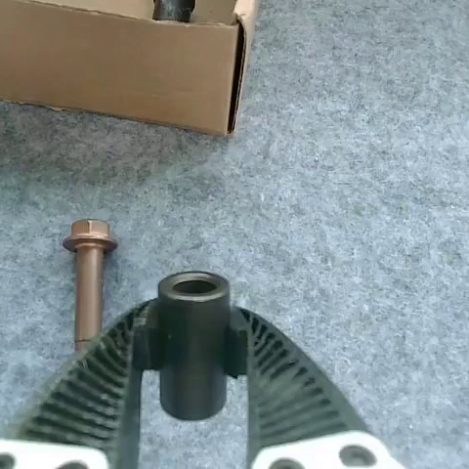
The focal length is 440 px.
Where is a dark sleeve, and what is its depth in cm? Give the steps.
Position in the image: (191, 337)
Endpoints: (182, 418), (191, 272)
Apparent size = √((191 - 182)² + (418 - 272)²) = 146 px
Physical size ≈ 3.8 cm
Depth = focal length · physical size / apparent size = 440 · 3.8 / 146 = 11.5 cm
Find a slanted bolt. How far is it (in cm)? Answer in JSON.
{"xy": [90, 278], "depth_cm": 16.7}
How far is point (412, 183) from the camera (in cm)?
20.3
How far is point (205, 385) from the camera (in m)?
0.115
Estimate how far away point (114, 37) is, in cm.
15.6
